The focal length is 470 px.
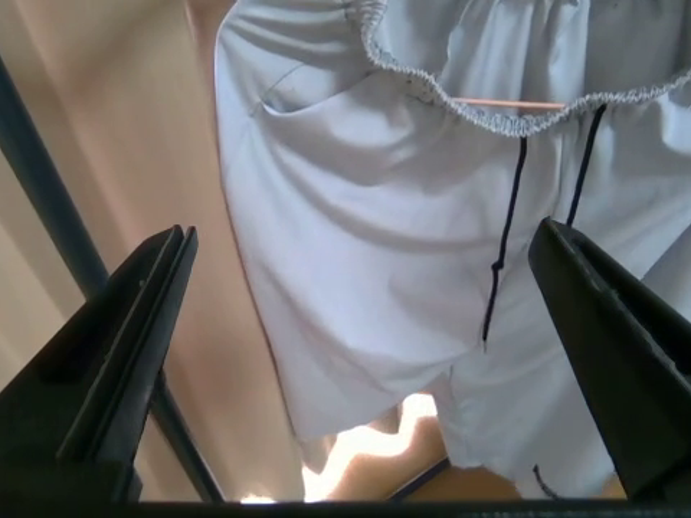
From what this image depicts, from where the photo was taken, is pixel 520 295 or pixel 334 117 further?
pixel 520 295

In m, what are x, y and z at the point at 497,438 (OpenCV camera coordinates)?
(0.214, 0.254, 0.671)

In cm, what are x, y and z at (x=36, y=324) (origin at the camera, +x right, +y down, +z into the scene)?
(-28.5, 6.0, 41.6)

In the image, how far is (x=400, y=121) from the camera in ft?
0.962

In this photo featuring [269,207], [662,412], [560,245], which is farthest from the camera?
[269,207]

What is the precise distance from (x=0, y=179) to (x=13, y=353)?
0.161m

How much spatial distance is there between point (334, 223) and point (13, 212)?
0.264m

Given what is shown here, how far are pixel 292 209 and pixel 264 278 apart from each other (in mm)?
70

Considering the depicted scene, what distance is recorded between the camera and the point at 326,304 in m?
0.423

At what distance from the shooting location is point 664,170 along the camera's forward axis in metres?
0.272

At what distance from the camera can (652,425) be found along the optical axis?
0.334 feet

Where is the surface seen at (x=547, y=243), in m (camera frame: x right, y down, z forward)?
(0.065, -0.005, 0.153)

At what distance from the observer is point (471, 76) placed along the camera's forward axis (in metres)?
0.293

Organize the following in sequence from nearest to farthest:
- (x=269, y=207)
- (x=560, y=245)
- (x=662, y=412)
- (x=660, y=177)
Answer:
1. (x=662, y=412)
2. (x=560, y=245)
3. (x=660, y=177)
4. (x=269, y=207)

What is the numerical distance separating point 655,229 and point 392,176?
16.9 cm

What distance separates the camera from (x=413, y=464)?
993 millimetres

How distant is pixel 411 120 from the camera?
0.291m

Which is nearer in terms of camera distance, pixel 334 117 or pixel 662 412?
pixel 662 412

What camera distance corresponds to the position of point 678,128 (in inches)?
10.20

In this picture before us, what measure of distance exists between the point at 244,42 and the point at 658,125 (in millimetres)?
251

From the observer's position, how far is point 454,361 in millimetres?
511

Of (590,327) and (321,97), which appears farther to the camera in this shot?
(321,97)

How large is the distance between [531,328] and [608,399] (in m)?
0.365
